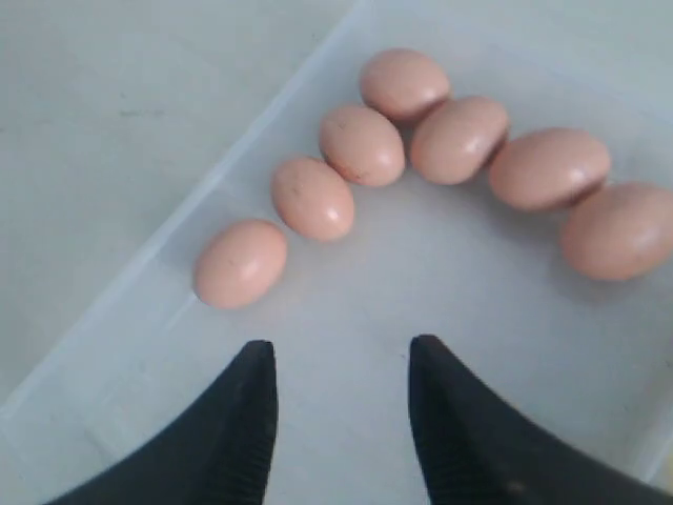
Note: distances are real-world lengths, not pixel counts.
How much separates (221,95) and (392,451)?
0.27 metres

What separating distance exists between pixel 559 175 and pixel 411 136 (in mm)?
96

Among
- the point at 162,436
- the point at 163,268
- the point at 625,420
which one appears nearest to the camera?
the point at 162,436

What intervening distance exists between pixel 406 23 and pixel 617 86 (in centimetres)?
14.5

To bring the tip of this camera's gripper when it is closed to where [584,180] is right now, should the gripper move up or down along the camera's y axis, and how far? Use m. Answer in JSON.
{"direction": "up", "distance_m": 0.059}

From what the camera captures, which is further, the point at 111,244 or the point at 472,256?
the point at 111,244

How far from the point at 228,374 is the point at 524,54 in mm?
316

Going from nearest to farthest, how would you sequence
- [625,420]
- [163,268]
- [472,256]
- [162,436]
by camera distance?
1. [162,436]
2. [625,420]
3. [472,256]
4. [163,268]

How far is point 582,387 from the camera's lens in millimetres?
263

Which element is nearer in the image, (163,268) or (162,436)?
(162,436)

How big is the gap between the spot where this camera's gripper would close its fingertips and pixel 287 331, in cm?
18.9

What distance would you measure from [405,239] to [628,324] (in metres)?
0.12

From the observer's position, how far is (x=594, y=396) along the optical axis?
26.1 centimetres

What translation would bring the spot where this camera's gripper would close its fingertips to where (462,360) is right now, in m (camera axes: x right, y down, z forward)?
(0.067, 0.035, 0.159)

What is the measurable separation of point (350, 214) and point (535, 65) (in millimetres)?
162

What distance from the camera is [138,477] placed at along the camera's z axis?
68 mm

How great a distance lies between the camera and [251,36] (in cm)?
39.6

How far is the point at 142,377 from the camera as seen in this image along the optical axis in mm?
315

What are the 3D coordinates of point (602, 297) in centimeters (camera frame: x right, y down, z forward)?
(14.1, 3.5, 27.7)

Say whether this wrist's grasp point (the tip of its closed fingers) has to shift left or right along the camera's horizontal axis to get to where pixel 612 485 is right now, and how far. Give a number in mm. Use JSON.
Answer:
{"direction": "right", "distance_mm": 31}

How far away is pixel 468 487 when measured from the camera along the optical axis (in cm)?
7.6

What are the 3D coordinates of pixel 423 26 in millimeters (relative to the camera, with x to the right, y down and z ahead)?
(62, -144, 366)

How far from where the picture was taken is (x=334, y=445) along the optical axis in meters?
0.28

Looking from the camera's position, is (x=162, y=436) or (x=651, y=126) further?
(x=651, y=126)

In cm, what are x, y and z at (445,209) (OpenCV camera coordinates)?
(6.6, -1.3, 31.2)

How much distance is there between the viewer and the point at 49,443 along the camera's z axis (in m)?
0.31

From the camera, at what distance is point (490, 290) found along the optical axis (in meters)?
0.29
